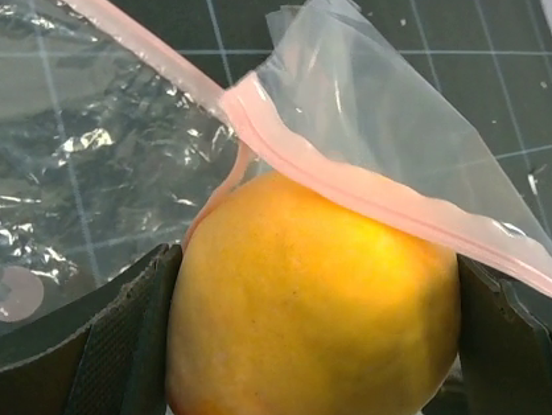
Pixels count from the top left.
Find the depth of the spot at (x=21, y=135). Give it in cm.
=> 27.8 cm
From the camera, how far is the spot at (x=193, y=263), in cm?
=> 12.6 cm
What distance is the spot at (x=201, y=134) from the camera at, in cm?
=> 32.8 cm
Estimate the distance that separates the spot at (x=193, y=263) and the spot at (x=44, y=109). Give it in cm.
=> 20.1 cm
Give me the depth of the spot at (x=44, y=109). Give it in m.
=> 0.286 m
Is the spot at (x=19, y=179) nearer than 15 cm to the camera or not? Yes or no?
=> No
